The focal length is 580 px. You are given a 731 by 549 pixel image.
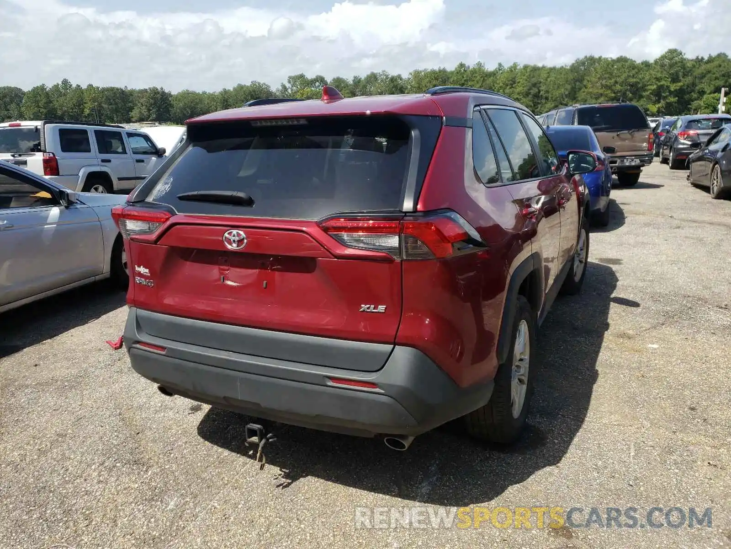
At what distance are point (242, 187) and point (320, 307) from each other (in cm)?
67

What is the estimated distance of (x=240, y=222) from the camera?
246 centimetres

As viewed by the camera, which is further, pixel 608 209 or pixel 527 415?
pixel 608 209

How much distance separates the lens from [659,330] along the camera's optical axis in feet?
15.7

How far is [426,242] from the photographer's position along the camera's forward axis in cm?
224

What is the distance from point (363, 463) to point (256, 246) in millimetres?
1335

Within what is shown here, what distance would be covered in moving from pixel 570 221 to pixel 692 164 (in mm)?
10986

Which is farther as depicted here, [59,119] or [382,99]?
[59,119]

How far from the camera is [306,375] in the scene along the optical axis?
2393mm

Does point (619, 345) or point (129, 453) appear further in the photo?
point (619, 345)

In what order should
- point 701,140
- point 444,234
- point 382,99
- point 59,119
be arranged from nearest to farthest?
1. point 444,234
2. point 382,99
3. point 59,119
4. point 701,140

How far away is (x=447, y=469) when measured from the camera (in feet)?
9.73

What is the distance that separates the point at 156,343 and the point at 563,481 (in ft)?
6.78

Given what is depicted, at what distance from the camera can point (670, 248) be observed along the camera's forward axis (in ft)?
25.1

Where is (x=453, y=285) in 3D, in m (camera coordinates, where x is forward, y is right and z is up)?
(2.32, 0.35, -0.04)

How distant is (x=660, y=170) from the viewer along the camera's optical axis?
19172 mm

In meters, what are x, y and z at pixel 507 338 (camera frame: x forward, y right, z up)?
(2.71, 0.66, -0.30)

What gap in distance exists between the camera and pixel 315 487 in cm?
284

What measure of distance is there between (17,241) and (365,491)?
388 cm

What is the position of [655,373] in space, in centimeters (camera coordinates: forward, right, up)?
(401, 200, -68)

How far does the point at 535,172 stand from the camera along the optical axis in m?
3.76

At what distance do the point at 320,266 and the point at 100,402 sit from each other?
88.3 inches

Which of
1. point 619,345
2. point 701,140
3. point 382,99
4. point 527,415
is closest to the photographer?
point 382,99
